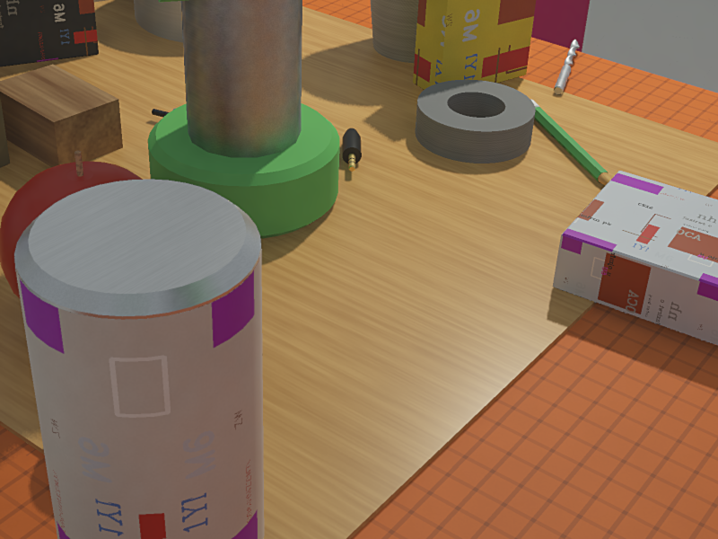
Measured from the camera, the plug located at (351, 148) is 59 cm away.
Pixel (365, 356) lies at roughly 46 cm from the camera.
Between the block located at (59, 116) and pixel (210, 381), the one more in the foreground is pixel (210, 381).
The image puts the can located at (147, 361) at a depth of 29 cm.
